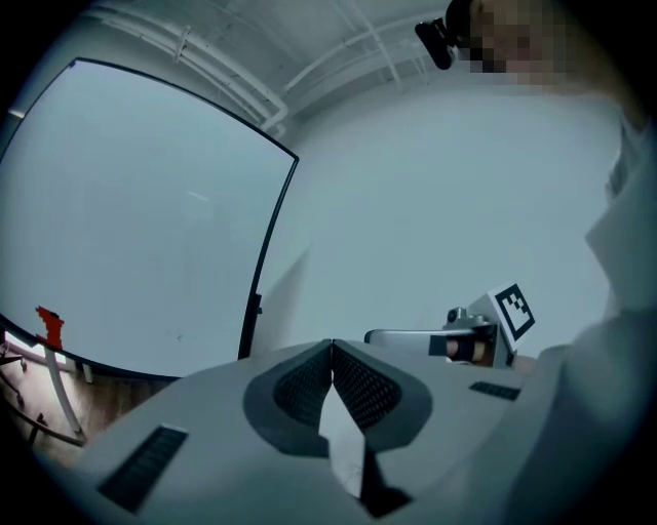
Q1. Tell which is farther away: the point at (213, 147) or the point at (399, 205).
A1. the point at (399, 205)

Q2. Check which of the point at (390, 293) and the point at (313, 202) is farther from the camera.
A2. the point at (313, 202)

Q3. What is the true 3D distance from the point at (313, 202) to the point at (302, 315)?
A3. ~756 mm

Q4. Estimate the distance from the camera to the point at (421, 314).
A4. ~513 mm

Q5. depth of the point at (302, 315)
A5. ~830 mm

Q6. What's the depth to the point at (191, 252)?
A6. ~350 mm

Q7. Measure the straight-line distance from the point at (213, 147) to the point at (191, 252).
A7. ~341 mm

